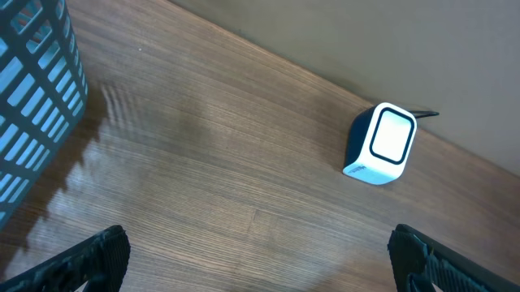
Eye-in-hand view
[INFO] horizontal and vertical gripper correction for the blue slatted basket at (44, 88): 19.0 cm left, 1.7 cm up
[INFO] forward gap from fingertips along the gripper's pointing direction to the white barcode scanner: 32.0 cm
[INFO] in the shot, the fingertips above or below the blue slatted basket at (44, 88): Below
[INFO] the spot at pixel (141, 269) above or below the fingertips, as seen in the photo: Below
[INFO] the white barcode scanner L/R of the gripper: Right
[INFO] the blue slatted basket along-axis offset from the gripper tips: 15.7 cm
